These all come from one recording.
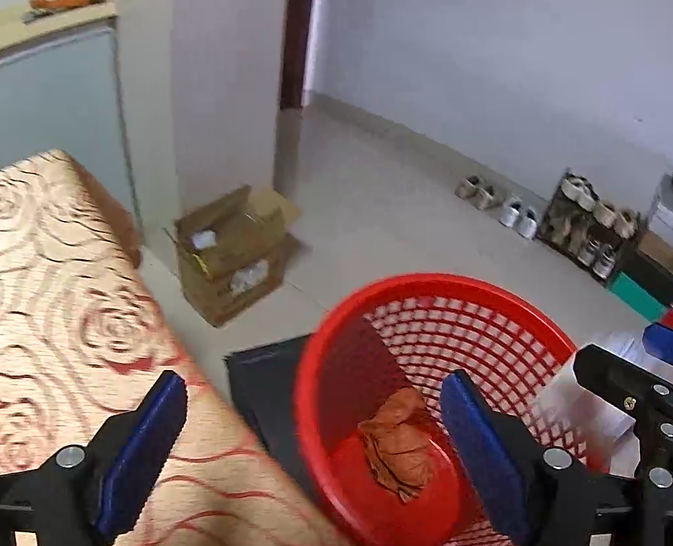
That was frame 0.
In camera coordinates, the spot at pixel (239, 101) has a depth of 88 cm.
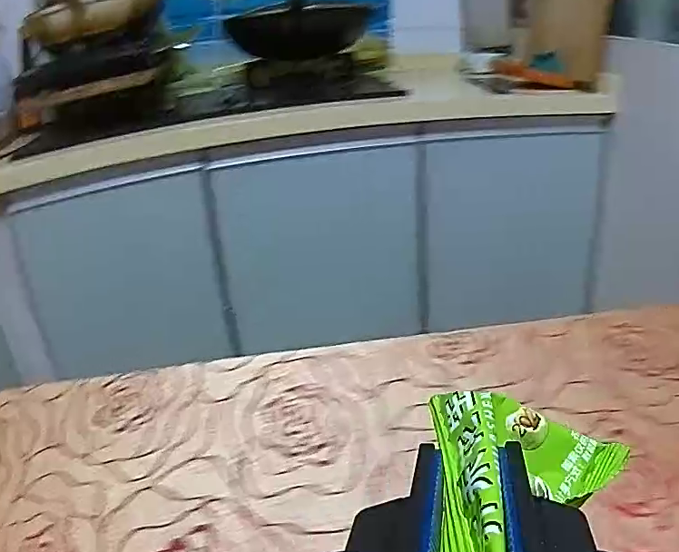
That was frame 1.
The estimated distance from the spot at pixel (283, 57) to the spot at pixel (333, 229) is 38 cm.
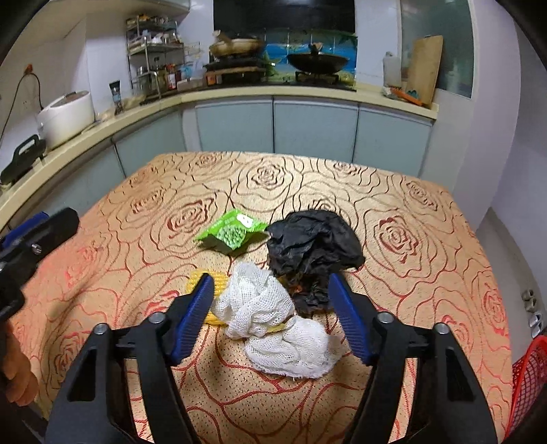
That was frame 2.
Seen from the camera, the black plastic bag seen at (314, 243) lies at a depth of 14 cm.
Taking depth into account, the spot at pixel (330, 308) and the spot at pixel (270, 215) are 14 cm apart.
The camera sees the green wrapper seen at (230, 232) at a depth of 20 cm.
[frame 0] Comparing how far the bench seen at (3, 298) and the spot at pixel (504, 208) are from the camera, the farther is the spot at pixel (504, 208).
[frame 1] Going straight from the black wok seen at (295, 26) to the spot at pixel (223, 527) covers 88 cm.
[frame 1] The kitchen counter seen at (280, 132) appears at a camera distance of 88 cm.
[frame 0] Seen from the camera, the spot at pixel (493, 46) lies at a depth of 148 cm.
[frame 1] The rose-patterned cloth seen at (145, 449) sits 35 cm from the camera.
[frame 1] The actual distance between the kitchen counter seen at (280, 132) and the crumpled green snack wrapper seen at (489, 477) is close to 83 cm.
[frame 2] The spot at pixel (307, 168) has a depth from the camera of 35 cm.
